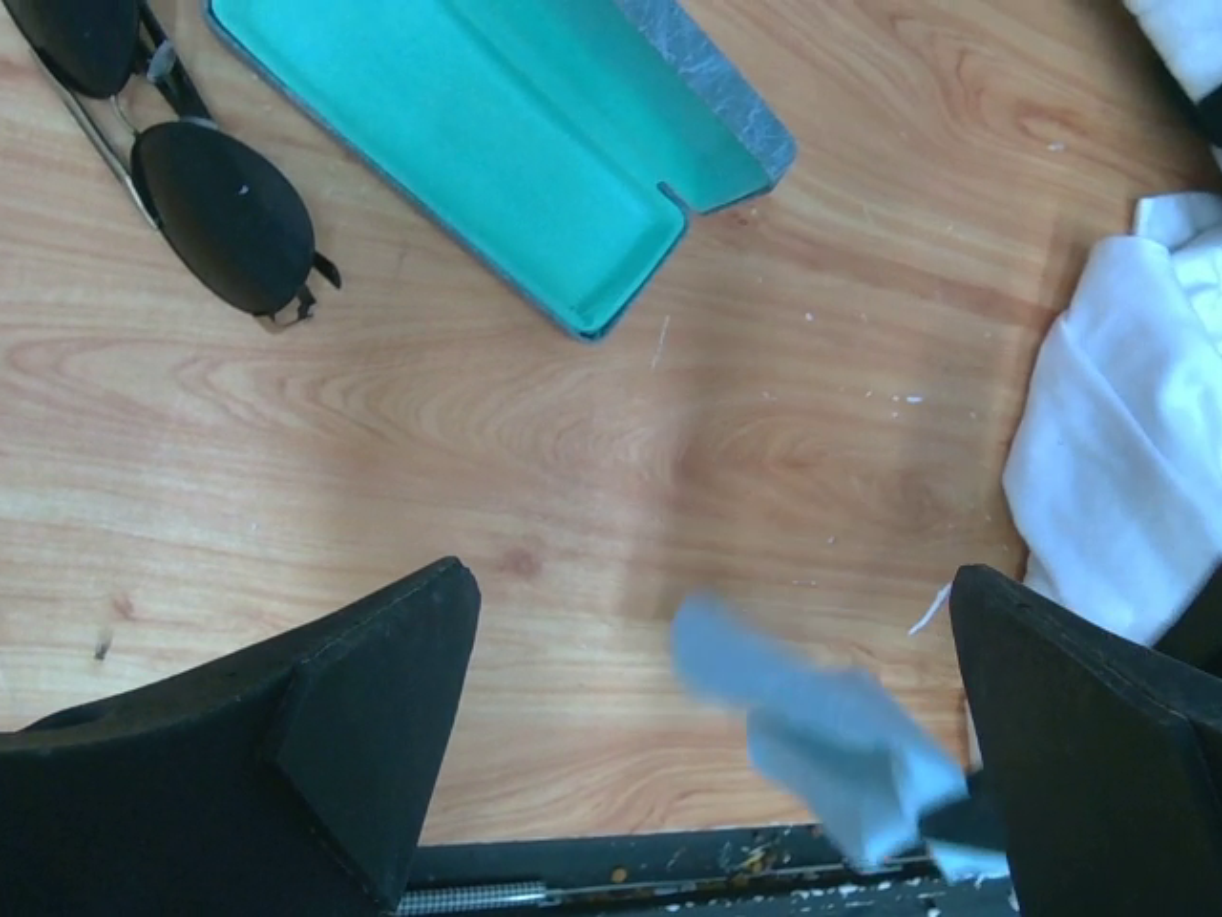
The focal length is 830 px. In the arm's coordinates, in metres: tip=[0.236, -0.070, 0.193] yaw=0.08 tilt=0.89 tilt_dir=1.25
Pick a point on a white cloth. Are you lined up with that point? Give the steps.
White cloth: at (1142, 488)
Spot straight below the gripper: (508, 477)
Gap right in the image ~ 0.281 m
Gap up in the image ~ -0.007 m
Image right, in the arm's axes = (cos(yaw), sin(yaw)) = (cos(0.08), sin(0.08)) = (0.997, 0.080)
Image up, in the arm's axes = (-sin(yaw), cos(yaw)) = (-0.080, 0.997)
Move = gap right * image right + gap up * image up = 0.281 * (0.997, 0.080) + (-0.007) * (-0.080, 0.997) = (0.281, 0.016) m
Target = tip + move = (0.236, -0.070) + (0.281, 0.016) = (0.517, -0.054) m
Distance to move = sqrt(0.281**2 + 0.016**2) = 0.281 m
Lined up (within 0.02 m)? 0.281 >= 0.02, so no
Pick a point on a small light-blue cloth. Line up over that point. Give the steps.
Small light-blue cloth: at (839, 744)
Spot straight below the gripper: (508, 477)
Gap right in the image ~ 0.090 m
Gap up in the image ~ -0.082 m
Image right, in the arm's axes = (cos(yaw), sin(yaw)) = (cos(0.08), sin(0.08)) = (0.997, 0.080)
Image up, in the arm's axes = (-sin(yaw), cos(yaw)) = (-0.080, 0.997)
Move = gap right * image right + gap up * image up = 0.090 * (0.997, 0.080) + (-0.082) * (-0.080, 0.997) = (0.096, -0.075) m
Target = tip + move = (0.236, -0.070) + (0.096, -0.075) = (0.332, -0.145) m
Distance to move = sqrt(0.096**2 + (-0.075)**2) = 0.122 m
Already lined up (within 0.02 m)? 0.122 >= 0.02, so no
